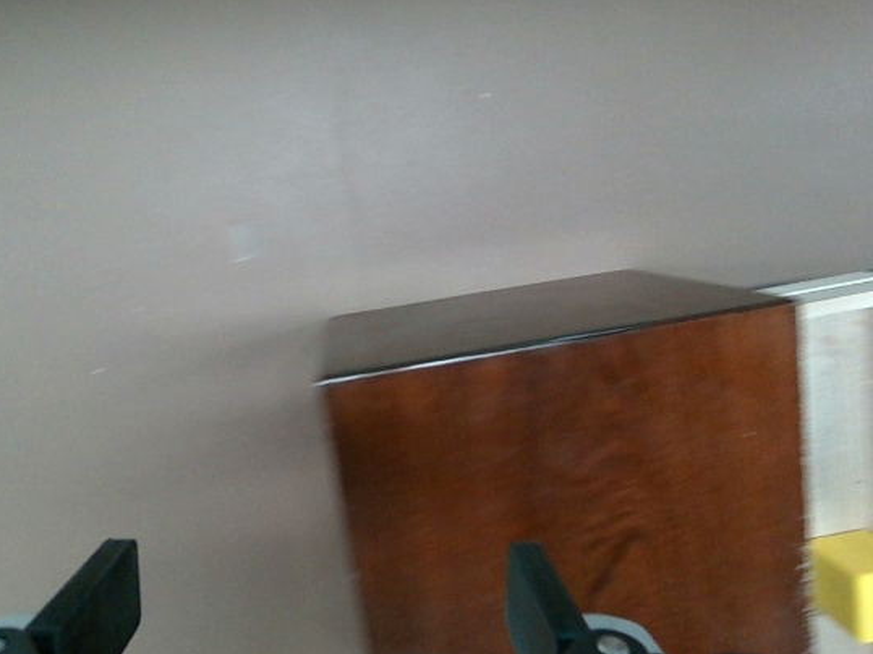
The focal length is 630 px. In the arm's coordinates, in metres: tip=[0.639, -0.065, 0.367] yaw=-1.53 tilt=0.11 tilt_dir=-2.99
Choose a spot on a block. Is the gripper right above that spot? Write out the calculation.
Block: at (844, 583)
Going straight down, the gripper lands at: (335, 391)
Gap right in the image ~ 0.330 m
Gap up in the image ~ -0.160 m
Image right, in the arm's axes = (cos(yaw), sin(yaw)) = (cos(-1.53), sin(-1.53)) = (0.041, -0.999)
Image up, in the arm's axes = (-sin(yaw), cos(yaw)) = (0.999, 0.041)
Move = gap right * image right + gap up * image up = 0.330 * (0.041, -0.999) + (-0.160) * (0.999, 0.041) = (-0.146, -0.336) m
New position = tip + move = (0.639, -0.065) + (-0.146, -0.336) = (0.493, -0.401) m
Distance to move = sqrt((-0.146)**2 + (-0.336)**2) = 0.366 m
Lined up (within 0.02 m)? 0.366 >= 0.02, so no
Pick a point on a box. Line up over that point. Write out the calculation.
Box: at (566, 501)
Going straight down, the gripper lands at: (335, 391)
Gap right in the image ~ 0.120 m
Gap up in the image ~ -0.064 m
Image right, in the arm's axes = (cos(yaw), sin(yaw)) = (cos(-1.53), sin(-1.53)) = (0.041, -0.999)
Image up, in the arm's axes = (-sin(yaw), cos(yaw)) = (0.999, 0.041)
Move = gap right * image right + gap up * image up = 0.120 * (0.041, -0.999) + (-0.064) * (0.999, 0.041) = (-0.059, -0.123) m
New position = tip + move = (0.639, -0.065) + (-0.059, -0.123) = (0.580, -0.188) m
Distance to move = sqrt((-0.059)**2 + (-0.123)**2) = 0.136 m
Lined up before moving (within 0.02 m)? 0.136 >= 0.02, so no
